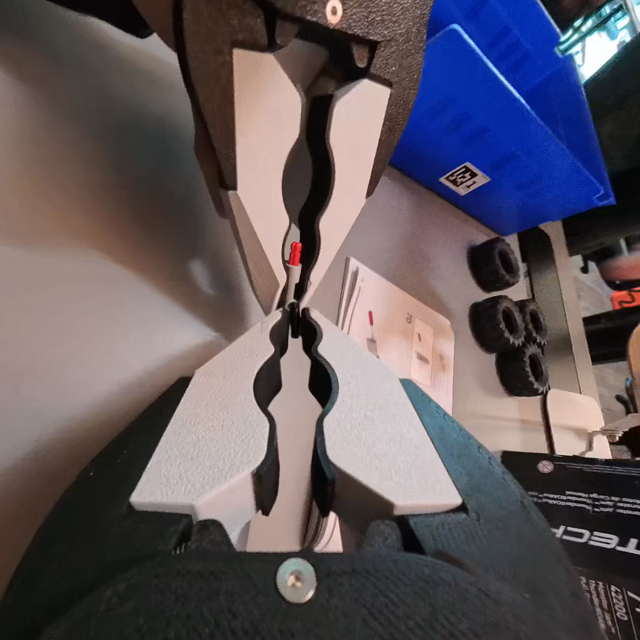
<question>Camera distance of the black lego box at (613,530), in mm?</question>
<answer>226 mm</answer>
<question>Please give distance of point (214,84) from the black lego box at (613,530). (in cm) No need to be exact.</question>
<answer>33 cm</answer>
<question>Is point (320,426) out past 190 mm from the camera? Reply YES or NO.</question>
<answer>NO</answer>
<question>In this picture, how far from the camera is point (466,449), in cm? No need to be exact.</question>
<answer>8 cm</answer>
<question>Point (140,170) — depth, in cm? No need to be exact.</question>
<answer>18 cm</answer>
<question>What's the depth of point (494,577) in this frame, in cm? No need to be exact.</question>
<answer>5 cm</answer>
